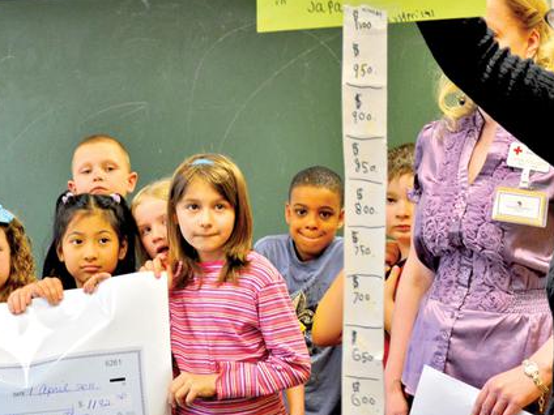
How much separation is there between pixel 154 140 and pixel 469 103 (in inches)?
88.6

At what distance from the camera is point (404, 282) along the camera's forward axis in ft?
6.98

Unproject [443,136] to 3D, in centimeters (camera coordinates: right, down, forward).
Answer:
(36, -16, 199)

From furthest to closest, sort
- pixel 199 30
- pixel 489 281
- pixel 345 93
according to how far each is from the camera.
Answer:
pixel 199 30, pixel 489 281, pixel 345 93

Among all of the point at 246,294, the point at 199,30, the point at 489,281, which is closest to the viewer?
the point at 489,281

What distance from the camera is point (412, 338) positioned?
2021 millimetres

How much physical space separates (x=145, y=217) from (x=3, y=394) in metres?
0.70

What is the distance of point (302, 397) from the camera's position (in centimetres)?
249

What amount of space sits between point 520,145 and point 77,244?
126 cm

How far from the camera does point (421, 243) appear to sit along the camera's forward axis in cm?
197

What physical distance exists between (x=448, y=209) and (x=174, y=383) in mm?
787

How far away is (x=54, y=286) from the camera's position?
2235 millimetres

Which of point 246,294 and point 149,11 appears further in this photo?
point 149,11

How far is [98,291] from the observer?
2234mm

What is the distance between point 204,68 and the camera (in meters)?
3.90

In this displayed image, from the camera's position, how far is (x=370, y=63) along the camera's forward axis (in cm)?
155

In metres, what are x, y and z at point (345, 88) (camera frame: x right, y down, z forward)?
(0.12, -0.21, 1.58)

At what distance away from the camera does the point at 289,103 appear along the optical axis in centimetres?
383

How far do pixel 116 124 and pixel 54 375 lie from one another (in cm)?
197

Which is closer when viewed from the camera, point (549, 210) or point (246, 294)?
point (549, 210)

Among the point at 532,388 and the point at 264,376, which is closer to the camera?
the point at 532,388

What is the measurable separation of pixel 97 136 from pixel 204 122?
1.55ft

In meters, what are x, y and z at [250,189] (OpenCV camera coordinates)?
(-0.11, -0.08, 3.88)
